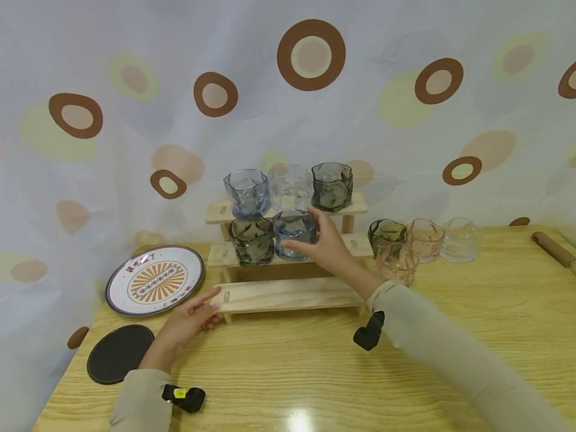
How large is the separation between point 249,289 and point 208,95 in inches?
14.67

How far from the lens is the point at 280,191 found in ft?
1.748

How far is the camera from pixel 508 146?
1.802ft

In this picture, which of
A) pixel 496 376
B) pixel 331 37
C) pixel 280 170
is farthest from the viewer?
pixel 280 170

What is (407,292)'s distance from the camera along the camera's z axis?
39.0 cm

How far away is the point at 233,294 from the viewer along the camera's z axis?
21.34 inches

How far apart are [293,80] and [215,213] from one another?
0.290m

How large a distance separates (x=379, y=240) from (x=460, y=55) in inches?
15.16

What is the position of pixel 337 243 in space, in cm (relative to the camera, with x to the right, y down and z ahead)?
(7.7, 4.7, 45.7)

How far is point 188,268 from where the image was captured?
65.0 cm

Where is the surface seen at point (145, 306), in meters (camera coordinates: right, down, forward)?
(-0.275, 0.194, 0.577)

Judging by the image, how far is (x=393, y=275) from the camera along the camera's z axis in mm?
552

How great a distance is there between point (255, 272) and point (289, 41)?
44.5cm

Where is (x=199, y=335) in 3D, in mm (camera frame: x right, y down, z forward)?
(-159, 238, 532)

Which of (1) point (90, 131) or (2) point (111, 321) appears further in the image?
(2) point (111, 321)

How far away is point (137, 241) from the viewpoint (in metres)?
0.711

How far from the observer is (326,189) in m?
0.525

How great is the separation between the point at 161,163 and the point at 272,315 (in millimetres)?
380

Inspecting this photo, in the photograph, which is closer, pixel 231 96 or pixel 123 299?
pixel 231 96

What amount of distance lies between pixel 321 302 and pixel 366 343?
0.419 feet

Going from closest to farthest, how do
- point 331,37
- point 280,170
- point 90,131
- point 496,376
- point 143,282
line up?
point 496,376 → point 331,37 → point 90,131 → point 280,170 → point 143,282

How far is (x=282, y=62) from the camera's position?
445 millimetres

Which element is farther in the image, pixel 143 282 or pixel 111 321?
pixel 143 282
